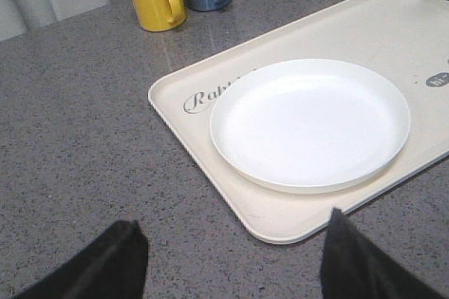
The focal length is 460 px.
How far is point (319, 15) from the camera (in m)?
0.589
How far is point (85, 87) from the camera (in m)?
0.550
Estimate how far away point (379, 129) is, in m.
0.427
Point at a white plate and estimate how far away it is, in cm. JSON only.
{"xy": [304, 126], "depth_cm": 44.4}
